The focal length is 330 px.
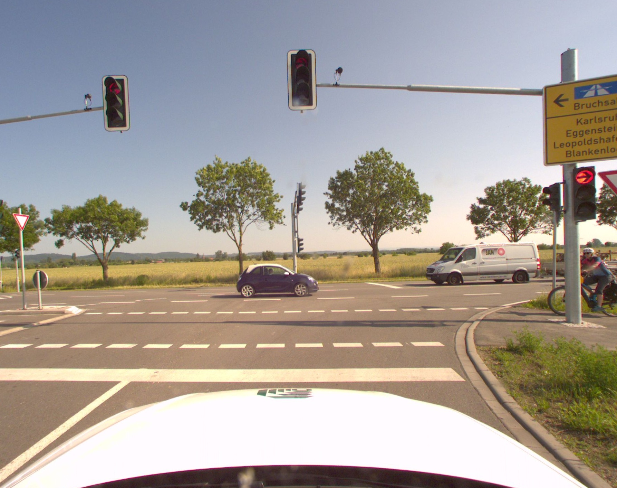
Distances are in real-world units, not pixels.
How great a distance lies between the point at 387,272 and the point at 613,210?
84.0 feet

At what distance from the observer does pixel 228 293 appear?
1669 centimetres

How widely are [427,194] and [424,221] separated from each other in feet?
10.7

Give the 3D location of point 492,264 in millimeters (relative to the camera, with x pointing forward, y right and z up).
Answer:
(19340, 10008, -1141)

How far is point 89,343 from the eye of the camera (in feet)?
19.8

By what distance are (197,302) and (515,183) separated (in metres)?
33.5

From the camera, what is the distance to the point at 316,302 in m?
12.2

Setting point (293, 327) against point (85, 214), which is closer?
point (293, 327)

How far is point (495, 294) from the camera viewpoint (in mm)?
13747

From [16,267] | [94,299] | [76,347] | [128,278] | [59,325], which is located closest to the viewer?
[76,347]

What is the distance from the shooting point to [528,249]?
19.6m

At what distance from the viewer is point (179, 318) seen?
8787 millimetres

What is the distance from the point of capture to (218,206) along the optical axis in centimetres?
3574

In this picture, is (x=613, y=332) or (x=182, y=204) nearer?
(x=613, y=332)

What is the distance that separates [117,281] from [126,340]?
31557 mm

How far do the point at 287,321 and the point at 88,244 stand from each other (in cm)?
3370

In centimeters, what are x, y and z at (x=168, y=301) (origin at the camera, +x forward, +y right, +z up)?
(1339, -588, -235)

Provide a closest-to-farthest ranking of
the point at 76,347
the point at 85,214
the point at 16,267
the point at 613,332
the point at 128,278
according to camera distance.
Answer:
the point at 76,347
the point at 613,332
the point at 16,267
the point at 85,214
the point at 128,278

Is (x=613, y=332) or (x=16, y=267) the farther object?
(x=16, y=267)

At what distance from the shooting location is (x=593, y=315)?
9.05 m

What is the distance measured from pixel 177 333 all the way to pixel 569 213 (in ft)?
132

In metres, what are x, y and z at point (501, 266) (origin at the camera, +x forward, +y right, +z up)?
(19.38, 10.49, -1.27)

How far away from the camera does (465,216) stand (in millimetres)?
39405
